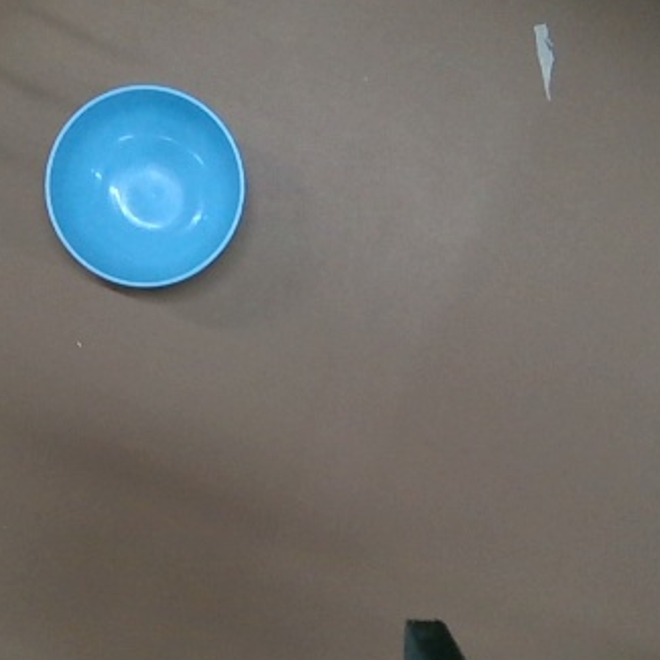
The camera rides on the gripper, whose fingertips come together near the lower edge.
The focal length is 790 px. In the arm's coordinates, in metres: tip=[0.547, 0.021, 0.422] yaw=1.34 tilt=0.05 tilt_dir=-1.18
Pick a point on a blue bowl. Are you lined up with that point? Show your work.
Blue bowl: pixel (143, 169)
Going straight down, the gripper lands at: (233, 357)
Offset right in the image ≈ -0.062 m
Offset up in the image ≈ 0.138 m
Image right, in the arm's axes = (cos(yaw), sin(yaw)) = (cos(1.34), sin(1.34)) = (0.229, 0.973)
Image up, in the arm's axes = (-sin(yaw), cos(yaw)) = (-0.973, 0.229)
Move = offset right × image right + offset up × image up = -0.062 × (0.229, 0.973) + 0.138 × (-0.973, 0.229) = (-0.148, -0.029) m
Target = tip + move = (0.547, 0.021) + (-0.148, -0.029) = (0.399, -0.008) m
Length of the move = √((-0.148)² + (-0.029)²) = 0.151 m
Lined up (within 0.02 m)? 0.151 ≥ 0.02, so no
